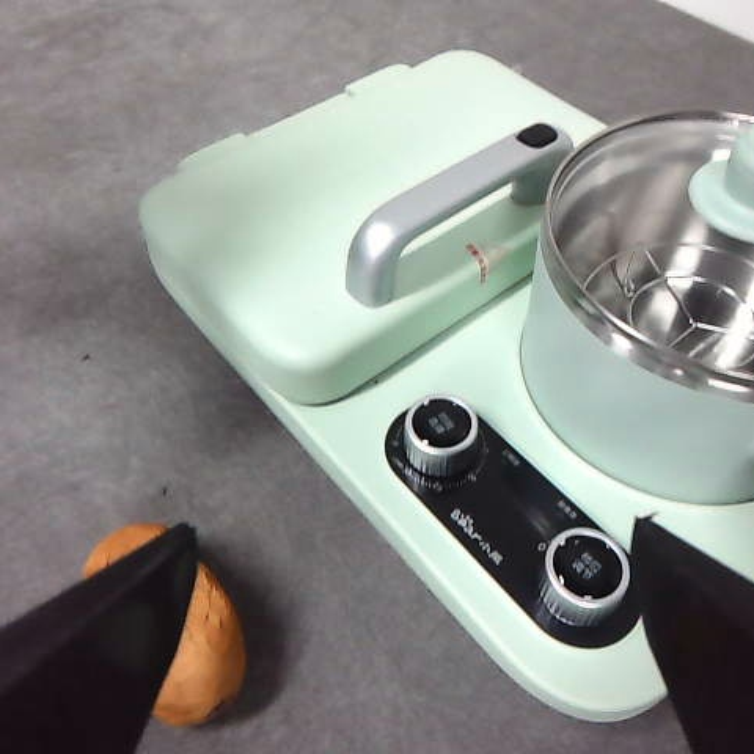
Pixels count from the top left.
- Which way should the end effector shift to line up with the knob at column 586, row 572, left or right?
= right
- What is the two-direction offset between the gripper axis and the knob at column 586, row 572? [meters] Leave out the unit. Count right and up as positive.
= [0.067, -0.101]
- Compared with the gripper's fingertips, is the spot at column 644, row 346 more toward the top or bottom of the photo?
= Top.
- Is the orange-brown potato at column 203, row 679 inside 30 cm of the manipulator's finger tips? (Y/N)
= Y.
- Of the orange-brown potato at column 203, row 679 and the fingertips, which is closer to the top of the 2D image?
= The fingertips.
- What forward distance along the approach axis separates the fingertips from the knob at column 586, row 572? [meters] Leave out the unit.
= 0.126
